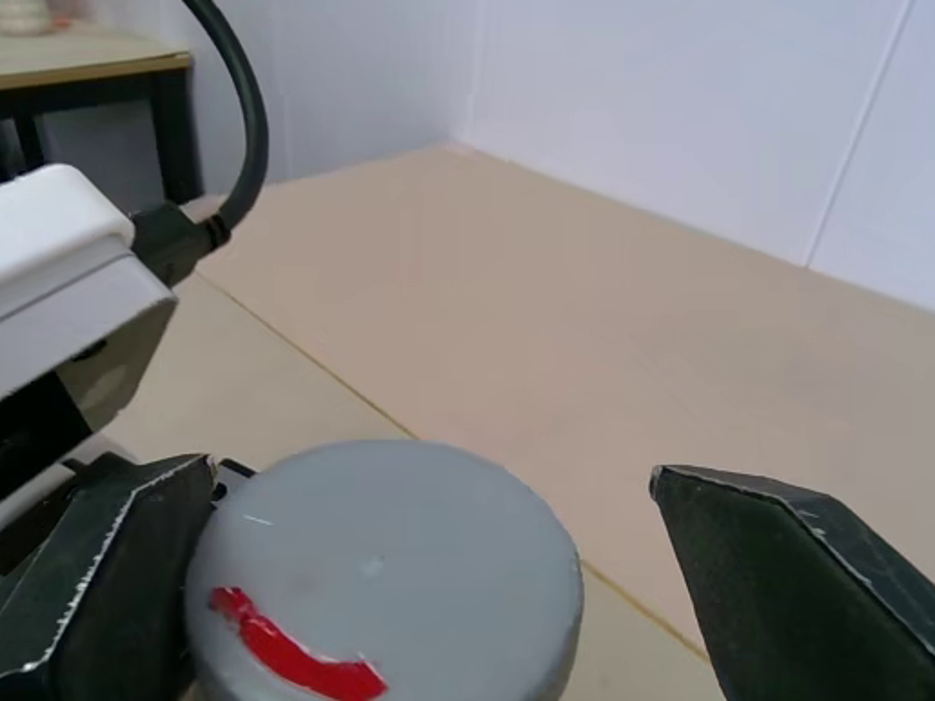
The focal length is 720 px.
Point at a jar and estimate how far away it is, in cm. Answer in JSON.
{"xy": [385, 587], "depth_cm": 8.1}
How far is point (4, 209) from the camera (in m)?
0.102
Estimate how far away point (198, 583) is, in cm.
8.6
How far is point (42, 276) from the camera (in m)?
0.103
